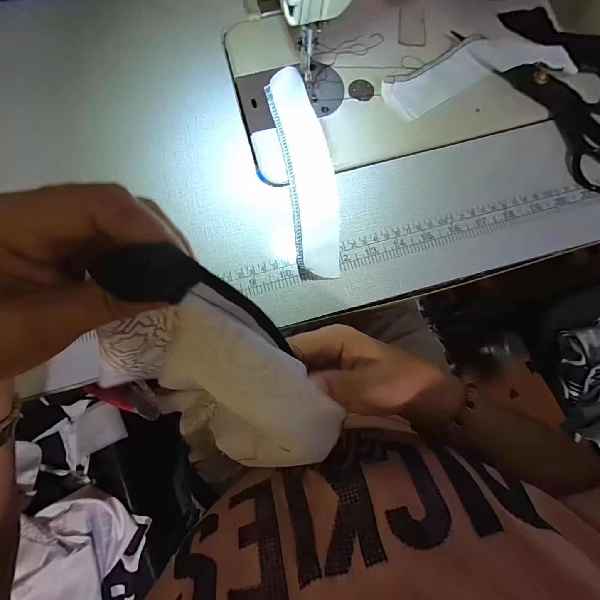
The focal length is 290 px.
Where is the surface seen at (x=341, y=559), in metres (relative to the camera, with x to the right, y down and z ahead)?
(0.026, 0.160, 0.181)

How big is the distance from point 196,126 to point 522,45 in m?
0.310

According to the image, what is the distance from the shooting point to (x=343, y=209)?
26.1 cm

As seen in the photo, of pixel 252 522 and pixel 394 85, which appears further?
pixel 394 85

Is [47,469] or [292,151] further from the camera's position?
[47,469]

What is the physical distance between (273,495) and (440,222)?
26.3 centimetres

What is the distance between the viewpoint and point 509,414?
0.880 metres

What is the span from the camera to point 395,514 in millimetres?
191

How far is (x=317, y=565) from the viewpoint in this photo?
0.175 m

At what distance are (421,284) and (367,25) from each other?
0.261 m

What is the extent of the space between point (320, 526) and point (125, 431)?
456 millimetres

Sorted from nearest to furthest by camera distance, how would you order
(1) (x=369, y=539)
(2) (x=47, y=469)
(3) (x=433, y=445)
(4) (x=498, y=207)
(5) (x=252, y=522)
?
(1) (x=369, y=539), (5) (x=252, y=522), (3) (x=433, y=445), (4) (x=498, y=207), (2) (x=47, y=469)

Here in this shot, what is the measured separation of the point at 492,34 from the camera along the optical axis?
27.8cm

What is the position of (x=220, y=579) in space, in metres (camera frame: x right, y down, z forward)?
(-0.048, 0.168, 0.177)

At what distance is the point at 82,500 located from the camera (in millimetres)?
449

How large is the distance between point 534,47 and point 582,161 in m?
0.114

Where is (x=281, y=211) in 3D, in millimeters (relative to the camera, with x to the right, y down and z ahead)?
(-16, -78, 260)

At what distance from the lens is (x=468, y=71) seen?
0.904ft

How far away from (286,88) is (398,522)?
0.355 metres

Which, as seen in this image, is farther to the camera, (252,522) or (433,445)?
(433,445)

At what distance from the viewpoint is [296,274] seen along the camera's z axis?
0.252 metres

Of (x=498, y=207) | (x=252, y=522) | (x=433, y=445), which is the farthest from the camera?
(x=498, y=207)

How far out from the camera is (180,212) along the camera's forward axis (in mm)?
256
